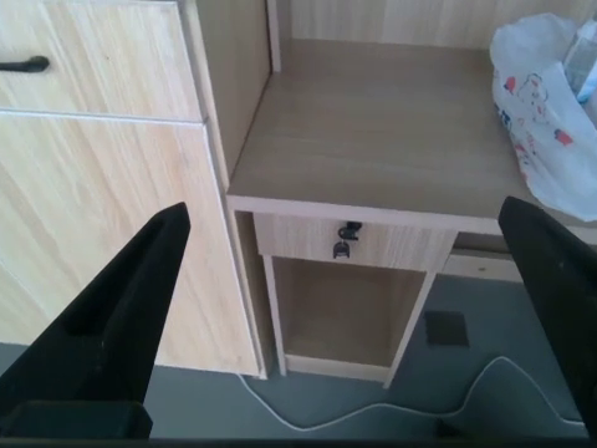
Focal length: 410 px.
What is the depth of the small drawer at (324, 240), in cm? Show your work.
Physical size: about 28.7 cm
Opposite edges: (256, 234), (446, 251)
Size in the image = sqrt((446 - 256)^2 + (251 - 234)^2) = 191 px
Distance from the camera = focal length * physical size / size in the image = 410 * 28.7 / 191 = 61.6 cm
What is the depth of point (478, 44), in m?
0.79
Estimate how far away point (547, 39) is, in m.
0.61
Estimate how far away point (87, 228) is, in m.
0.67
